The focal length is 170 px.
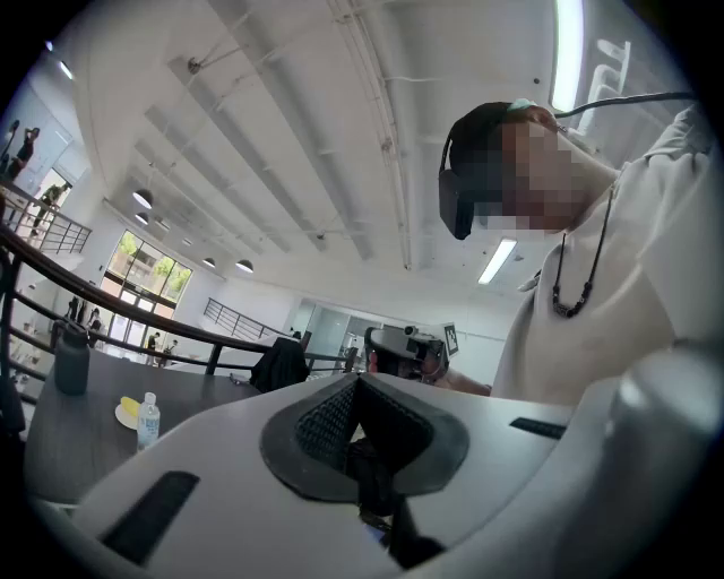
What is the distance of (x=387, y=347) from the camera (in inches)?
10.11

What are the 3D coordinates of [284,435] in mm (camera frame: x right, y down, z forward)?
(-27, 51, 46)

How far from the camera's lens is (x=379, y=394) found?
85mm

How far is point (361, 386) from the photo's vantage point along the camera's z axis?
0.098 meters

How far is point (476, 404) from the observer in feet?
0.198

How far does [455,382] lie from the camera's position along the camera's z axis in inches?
11.73

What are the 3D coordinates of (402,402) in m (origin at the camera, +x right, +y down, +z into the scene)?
(0.019, 0.053, 0.071)

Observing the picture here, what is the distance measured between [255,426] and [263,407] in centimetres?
1.4

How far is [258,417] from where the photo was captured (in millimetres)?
53

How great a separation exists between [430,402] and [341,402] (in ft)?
0.156

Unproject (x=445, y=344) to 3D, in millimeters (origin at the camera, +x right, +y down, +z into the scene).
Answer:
(153, 100, 287)

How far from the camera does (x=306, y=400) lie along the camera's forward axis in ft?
0.232

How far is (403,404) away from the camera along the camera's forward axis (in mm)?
69

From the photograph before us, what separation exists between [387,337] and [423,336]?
0.092m

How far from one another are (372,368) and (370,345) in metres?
0.046

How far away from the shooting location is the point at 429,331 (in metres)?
0.316
